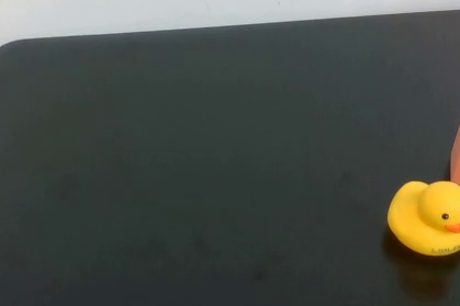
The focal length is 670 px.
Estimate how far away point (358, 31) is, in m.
0.627
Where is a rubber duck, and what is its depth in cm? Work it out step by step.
Pixel: (428, 214)
Edges: (429, 184), (429, 255)
Size in the image = 255 - 184 = 71 px
True size ≈ 4.0 cm
Depth = focal length * true size / size in the image = 670 * 4.0 / 71 = 37.7 cm
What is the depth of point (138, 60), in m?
0.590
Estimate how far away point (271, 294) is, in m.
0.378
